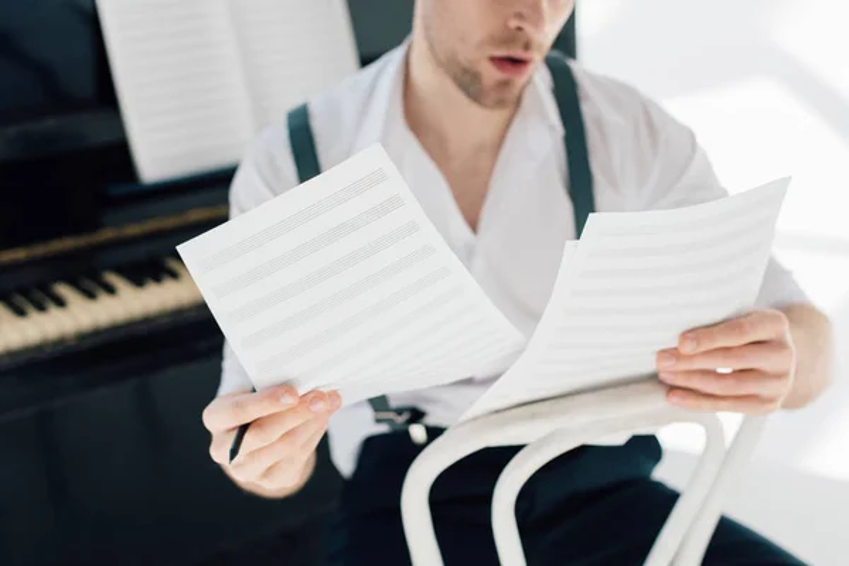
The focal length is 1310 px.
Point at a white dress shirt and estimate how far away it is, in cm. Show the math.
Pixel: (508, 204)
Edge pixels: (232, 212), (708, 162)
Size in pixels = sqrt((708 - 232)^2 + (212 - 162)^2) = 479 px
Real size ≈ 53.9 cm
Distance = focal length * real size / size in pixels = 1310 * 53.9 / 479 = 147.4 cm
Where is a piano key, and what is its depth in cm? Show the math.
Pixel: (153, 292)
Edge pixels: (135, 266), (167, 310)
Size in pixels = sqrt((167 - 135)^2 + (310 - 266)^2) = 54 px
Real size ≈ 7.4 cm
Distance = focal length * real size / size in pixels = 1310 * 7.4 / 54 = 179.5 cm
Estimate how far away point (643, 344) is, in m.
1.15
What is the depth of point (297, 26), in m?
1.89
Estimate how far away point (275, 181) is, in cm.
144.8
